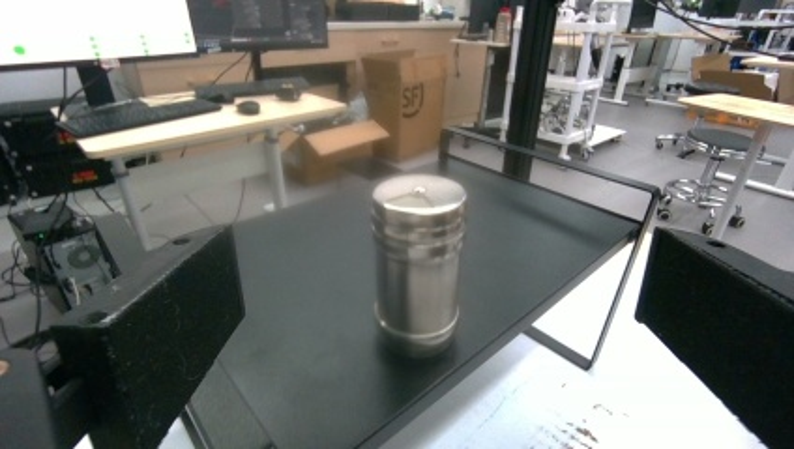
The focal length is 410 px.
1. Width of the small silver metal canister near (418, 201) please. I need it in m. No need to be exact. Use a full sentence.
The width of the small silver metal canister near (418, 201) is 0.04m.
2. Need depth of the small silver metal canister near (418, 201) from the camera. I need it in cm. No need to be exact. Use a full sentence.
Looking through the camera, the small silver metal canister near (418, 201) is about 16cm away.
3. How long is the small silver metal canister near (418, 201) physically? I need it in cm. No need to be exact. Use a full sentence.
End to end, the small silver metal canister near (418, 201) spans about 9cm.
